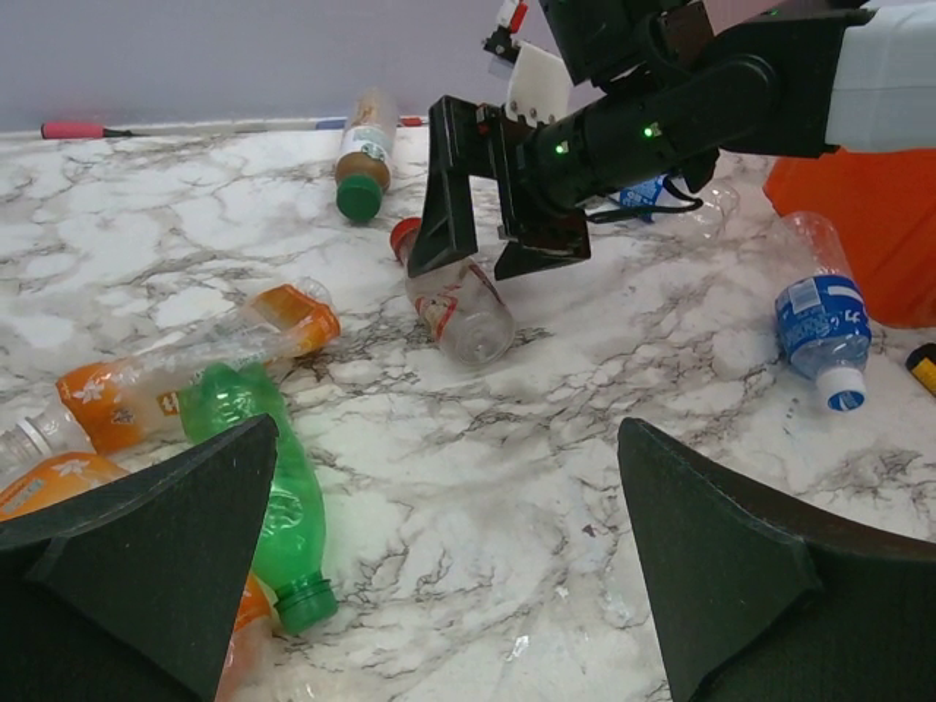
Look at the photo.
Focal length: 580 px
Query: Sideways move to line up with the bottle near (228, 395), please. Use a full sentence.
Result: The lateral shift required before the jaws line up with the bottle near (228, 395) is 0.138 m left.
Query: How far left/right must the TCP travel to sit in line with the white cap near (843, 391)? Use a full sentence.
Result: Centering the tool tip on the white cap near (843, 391) calls for a sideways translation of 0.287 m right.
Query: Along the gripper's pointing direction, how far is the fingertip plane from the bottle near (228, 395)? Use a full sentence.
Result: Moving straight along its axis, the tool tip reaches the level of the bottle near (228, 395) after 0.120 m.
